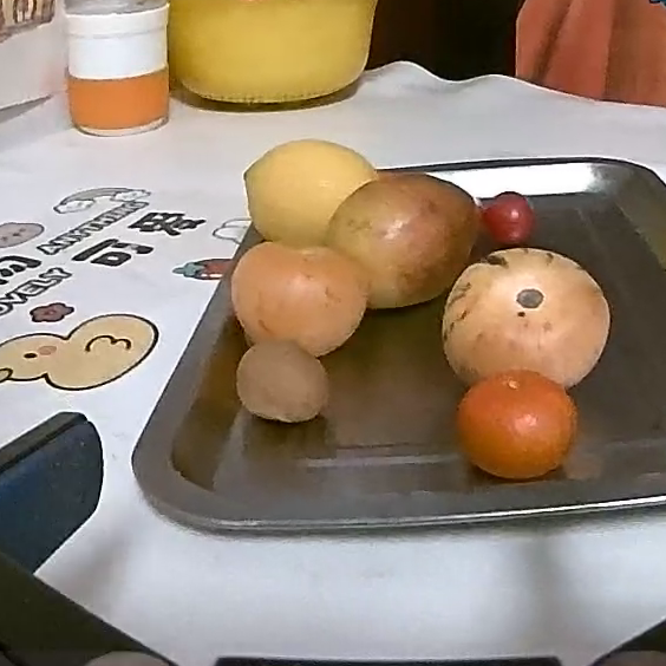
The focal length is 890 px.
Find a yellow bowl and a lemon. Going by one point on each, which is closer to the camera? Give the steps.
Yellow bowl: pixel (281, 46), depth: about 67.8 cm
Lemon: pixel (301, 180), depth: about 38.0 cm
Compare the depths: 38.0 < 67.8
Answer: lemon
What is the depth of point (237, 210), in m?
0.481
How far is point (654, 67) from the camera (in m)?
0.995
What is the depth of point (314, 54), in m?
0.695
